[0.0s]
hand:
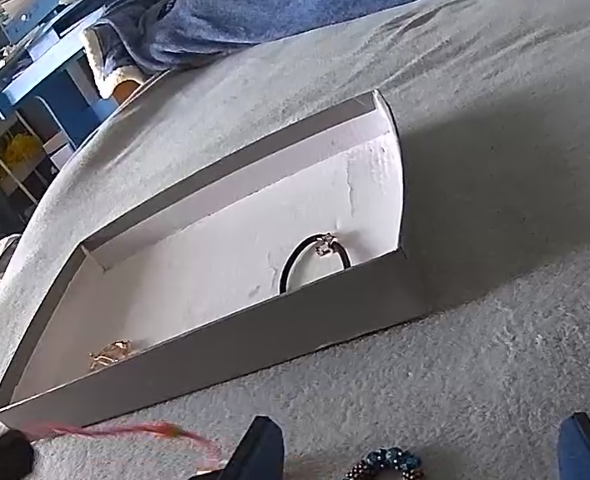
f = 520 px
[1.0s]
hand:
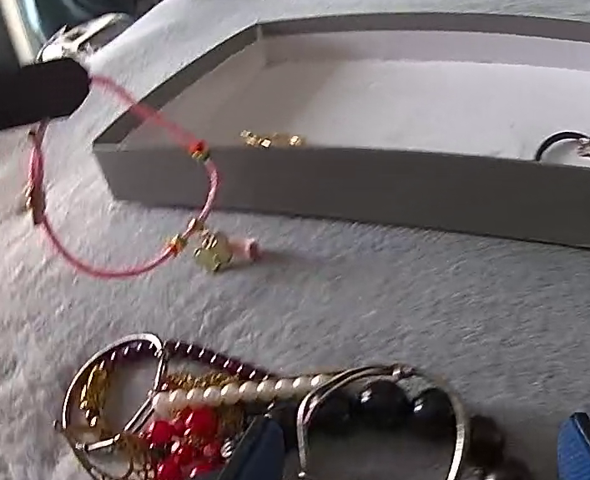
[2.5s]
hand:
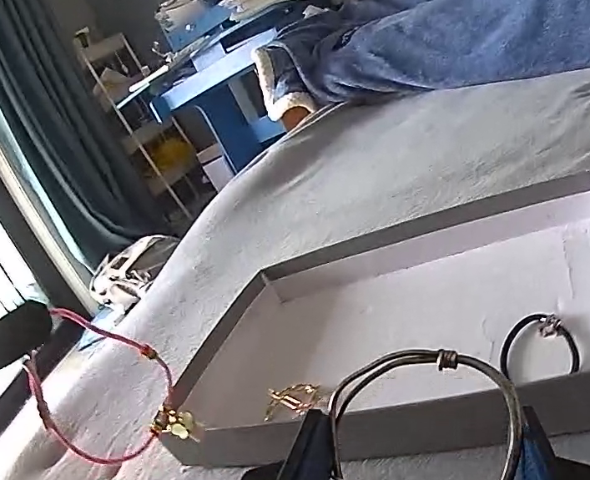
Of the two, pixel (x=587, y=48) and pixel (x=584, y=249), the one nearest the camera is pixel (x=584, y=249).
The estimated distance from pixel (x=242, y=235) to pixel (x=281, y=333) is 30.8 centimeters.
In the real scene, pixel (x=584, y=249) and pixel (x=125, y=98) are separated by 175.3 centimeters, point to point.
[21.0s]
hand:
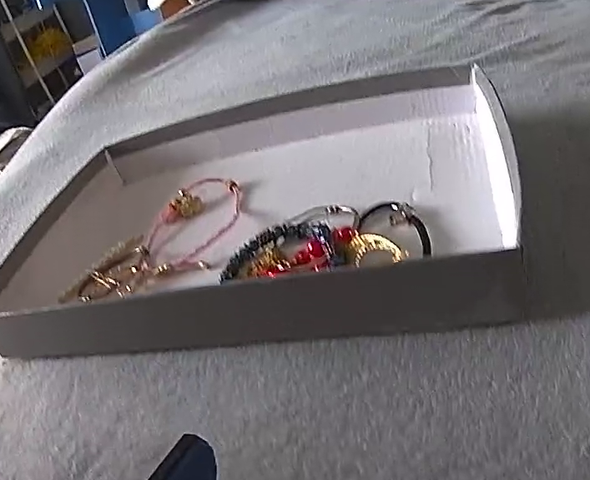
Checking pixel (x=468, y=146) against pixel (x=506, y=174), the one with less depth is pixel (x=506, y=174).
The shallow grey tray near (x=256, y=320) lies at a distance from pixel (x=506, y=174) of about 12.1 centimeters.
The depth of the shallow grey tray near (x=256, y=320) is 20.1 centimeters.
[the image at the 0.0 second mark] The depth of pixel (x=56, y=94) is 186.1 centimeters.
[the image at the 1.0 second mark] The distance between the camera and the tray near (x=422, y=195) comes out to 18.8 centimeters.
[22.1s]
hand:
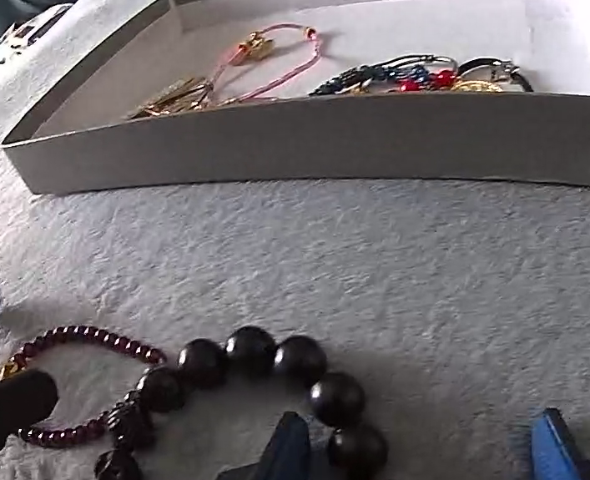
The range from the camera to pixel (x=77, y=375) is 16.2 centimeters.
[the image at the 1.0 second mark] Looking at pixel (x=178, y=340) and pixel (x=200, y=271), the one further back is pixel (x=200, y=271).
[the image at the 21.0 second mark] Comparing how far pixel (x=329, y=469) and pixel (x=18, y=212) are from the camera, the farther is pixel (x=18, y=212).
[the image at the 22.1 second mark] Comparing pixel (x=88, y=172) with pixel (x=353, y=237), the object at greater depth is pixel (x=88, y=172).
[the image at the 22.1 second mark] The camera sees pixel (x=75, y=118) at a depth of 28.4 centimeters.
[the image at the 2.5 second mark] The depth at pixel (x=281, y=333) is 40.5 centimeters.
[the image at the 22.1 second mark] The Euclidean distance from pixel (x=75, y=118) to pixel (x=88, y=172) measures 7.9 centimeters.
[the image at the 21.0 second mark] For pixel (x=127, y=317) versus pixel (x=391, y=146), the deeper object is pixel (x=391, y=146).
